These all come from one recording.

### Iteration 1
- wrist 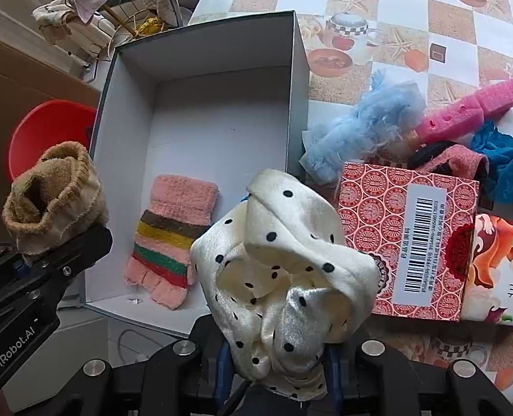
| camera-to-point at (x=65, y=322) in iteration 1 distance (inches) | 34.1 |
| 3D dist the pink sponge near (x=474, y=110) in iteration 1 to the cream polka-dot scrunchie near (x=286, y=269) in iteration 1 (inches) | 9.7 |

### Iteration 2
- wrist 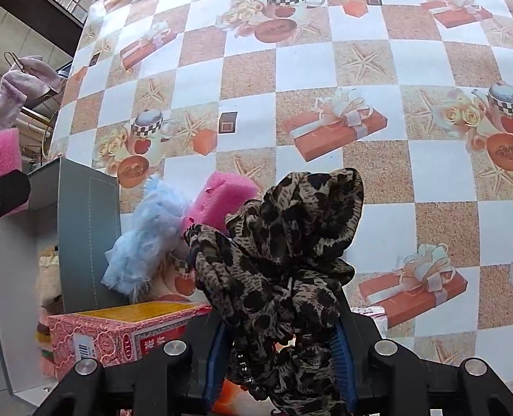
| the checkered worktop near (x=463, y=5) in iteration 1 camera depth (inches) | 10.2 |
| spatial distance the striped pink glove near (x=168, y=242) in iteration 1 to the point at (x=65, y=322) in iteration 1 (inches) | 34.7 |
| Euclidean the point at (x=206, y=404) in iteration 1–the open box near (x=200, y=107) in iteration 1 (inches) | 13.1 |
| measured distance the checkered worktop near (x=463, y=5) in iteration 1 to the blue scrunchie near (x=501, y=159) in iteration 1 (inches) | 9.7 |
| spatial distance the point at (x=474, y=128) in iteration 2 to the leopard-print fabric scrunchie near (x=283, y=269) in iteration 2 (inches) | 10.8 |
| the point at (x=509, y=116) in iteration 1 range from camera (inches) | 9.5 |
